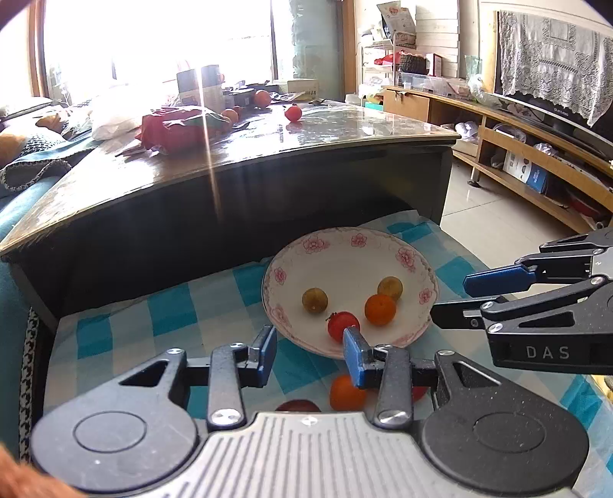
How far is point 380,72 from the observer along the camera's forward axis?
1.630 m

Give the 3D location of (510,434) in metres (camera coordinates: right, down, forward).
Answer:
(0.045, 0.038, 0.043)

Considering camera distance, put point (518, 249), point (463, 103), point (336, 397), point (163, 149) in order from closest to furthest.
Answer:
1. point (336, 397)
2. point (163, 149)
3. point (518, 249)
4. point (463, 103)

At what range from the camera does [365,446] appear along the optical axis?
0.160 feet

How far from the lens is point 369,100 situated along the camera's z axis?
5.953 ft

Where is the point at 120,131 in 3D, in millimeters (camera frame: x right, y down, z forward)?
(-539, -384, 625)

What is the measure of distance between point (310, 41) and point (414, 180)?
257.0 centimetres

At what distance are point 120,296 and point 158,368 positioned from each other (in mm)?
277

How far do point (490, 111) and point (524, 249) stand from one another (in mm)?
613

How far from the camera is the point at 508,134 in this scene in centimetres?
86.4

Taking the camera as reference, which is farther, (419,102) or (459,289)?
(419,102)

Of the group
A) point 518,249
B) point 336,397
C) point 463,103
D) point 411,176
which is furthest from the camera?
point 463,103

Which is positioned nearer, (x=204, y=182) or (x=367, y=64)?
(x=204, y=182)

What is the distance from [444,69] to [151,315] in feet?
6.324

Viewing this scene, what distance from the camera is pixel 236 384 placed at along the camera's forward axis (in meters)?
0.076

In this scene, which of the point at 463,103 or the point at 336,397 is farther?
the point at 463,103

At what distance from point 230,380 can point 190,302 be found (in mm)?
243

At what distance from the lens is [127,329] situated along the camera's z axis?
0.881ft

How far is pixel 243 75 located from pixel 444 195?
7.938 feet

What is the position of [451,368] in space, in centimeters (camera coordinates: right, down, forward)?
(4.5, 3.2, 7.8)

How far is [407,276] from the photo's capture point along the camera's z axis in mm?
300

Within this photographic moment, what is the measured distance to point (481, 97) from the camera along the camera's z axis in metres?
1.036

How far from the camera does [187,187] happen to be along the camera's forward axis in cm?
24.9
